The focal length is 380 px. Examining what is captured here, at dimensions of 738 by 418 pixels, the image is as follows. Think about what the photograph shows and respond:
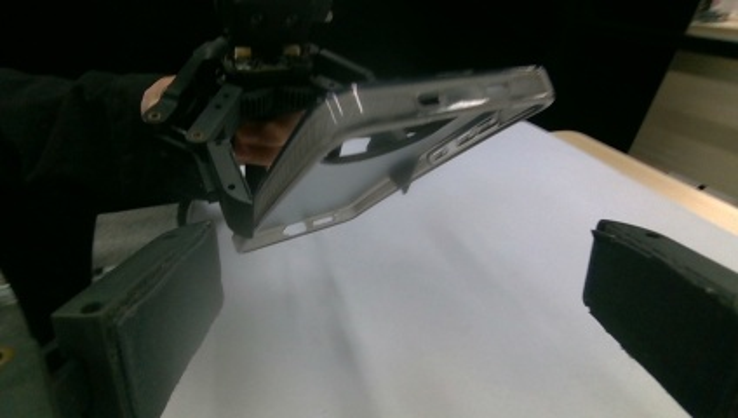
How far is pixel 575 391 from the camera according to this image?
0.721 ft

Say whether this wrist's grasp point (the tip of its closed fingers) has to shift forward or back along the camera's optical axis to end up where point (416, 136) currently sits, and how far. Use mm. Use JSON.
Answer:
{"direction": "forward", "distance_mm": 31}

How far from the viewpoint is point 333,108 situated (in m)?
0.080

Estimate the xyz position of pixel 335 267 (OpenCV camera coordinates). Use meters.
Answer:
(-0.027, 0.049, 0.311)

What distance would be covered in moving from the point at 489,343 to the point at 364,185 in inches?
5.46

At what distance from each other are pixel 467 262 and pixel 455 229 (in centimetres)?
4.8

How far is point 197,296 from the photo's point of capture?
0.227 feet

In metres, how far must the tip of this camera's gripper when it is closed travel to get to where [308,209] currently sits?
0.103

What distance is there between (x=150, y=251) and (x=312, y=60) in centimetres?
18.8

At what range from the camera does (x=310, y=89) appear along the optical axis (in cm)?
21.6

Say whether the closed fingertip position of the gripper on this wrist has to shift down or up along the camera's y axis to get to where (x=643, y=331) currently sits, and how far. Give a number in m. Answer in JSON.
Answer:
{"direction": "down", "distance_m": 0.019}

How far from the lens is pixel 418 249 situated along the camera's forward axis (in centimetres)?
33.1

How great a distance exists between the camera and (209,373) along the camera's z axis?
0.229 meters

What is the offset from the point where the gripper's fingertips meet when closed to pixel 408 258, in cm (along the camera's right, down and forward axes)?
(2.5, 3.6, 20.8)

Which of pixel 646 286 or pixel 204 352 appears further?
pixel 204 352

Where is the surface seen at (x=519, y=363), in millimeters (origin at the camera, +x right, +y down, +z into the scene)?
(95, 97, 236)

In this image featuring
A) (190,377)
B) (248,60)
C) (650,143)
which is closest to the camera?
(248,60)

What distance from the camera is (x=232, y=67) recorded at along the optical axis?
196 millimetres

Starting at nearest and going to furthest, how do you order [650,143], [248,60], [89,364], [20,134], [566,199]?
[89,364] → [248,60] → [20,134] → [566,199] → [650,143]

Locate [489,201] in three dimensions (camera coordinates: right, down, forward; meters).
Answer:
(0.130, -0.007, 0.404)

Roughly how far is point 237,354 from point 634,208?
15.82 inches

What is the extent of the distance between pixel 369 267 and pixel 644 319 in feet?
0.799

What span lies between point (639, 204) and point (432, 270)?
0.258 meters

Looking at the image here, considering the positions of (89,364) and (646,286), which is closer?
(89,364)

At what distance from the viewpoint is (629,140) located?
1.214 m

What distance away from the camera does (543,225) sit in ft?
1.197
